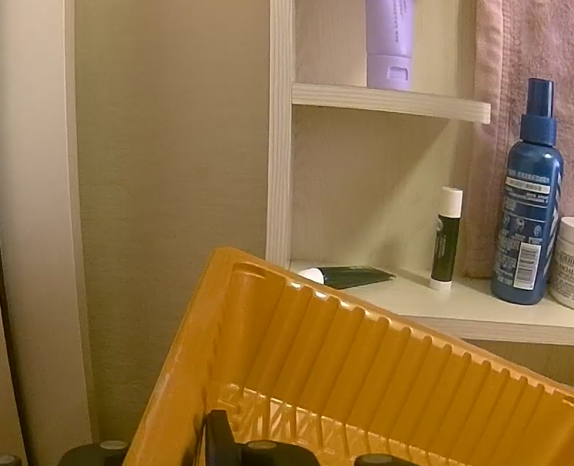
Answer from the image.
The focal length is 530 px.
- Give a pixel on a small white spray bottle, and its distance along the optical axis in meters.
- no small white spray bottle in this image
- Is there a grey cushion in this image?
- no
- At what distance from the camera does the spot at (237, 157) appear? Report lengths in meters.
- 0.392 m
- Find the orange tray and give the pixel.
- (403, 383)
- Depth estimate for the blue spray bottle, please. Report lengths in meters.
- 0.330 m
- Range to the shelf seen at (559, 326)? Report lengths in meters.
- 0.313 m
